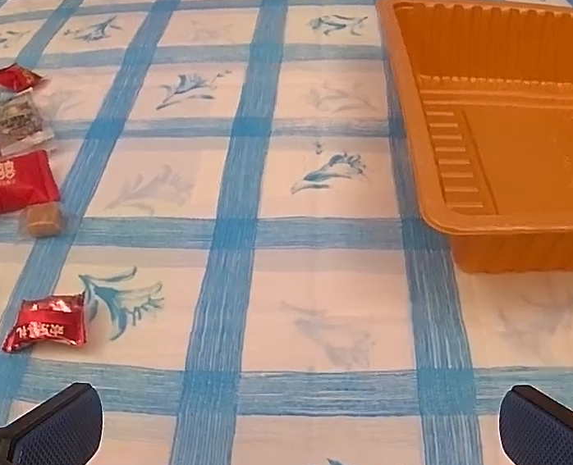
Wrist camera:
[request] How far is it from the red candy located at (45, 323) over to the brown caramel located at (43, 221)? Report lengths in centimetres. Answer in JSON.
[reply] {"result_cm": 8.7}
[request] Which sits closer to the camera, the spot at pixel (481, 229) or the brown caramel located at (43, 221), in this frame? Answer in JSON.
[reply] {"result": "spot at pixel (481, 229)"}
[request] Looking at this photo, what's the depth of the red candy located at (45, 323)? Report lengths in centimetres. Answer in JSON.
[reply] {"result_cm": 31.5}
[request] What distance separates the spot at pixel (340, 398) from the camera? Report lengths in centimetres. Answer in JSON.
[reply] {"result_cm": 29.3}
[request] Which is closer: the red square packet located at (6, 184), the spot at pixel (350, 371)? Answer in JSON.
[reply] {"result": "spot at pixel (350, 371)"}
